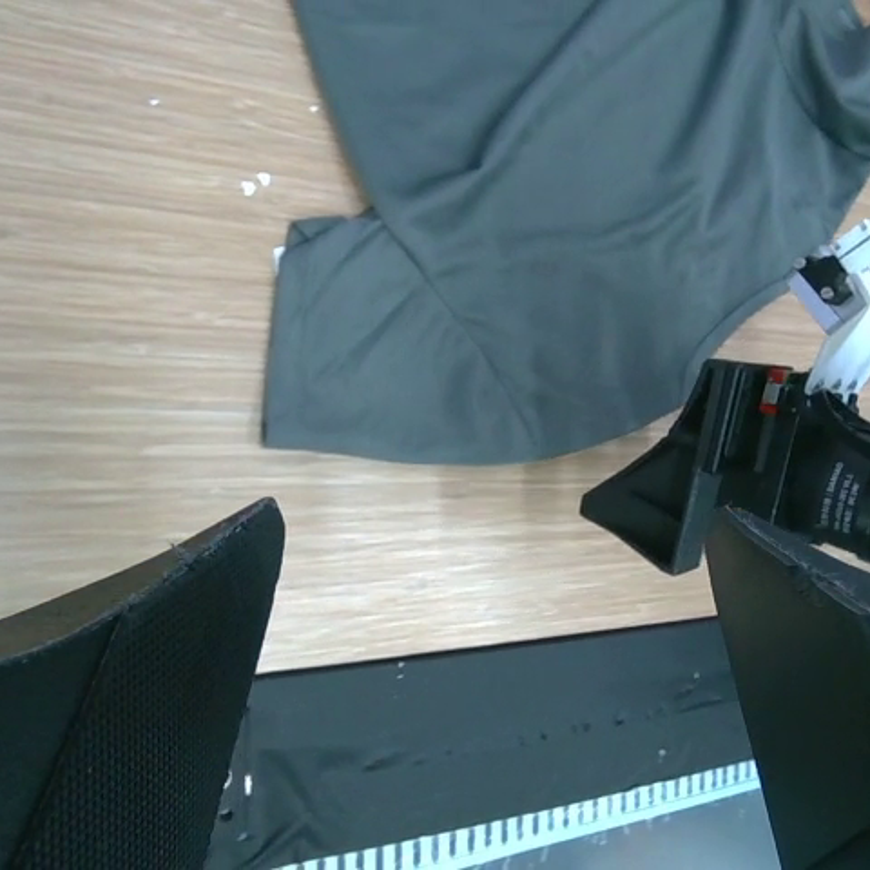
Measured sideways from the fingers, the position of the grey fabric @ column 597, row 180 is 2.4 inches right.
The remaining forward travel before the fingers are even with the grey fabric @ column 597, row 180 is 14.0 inches.
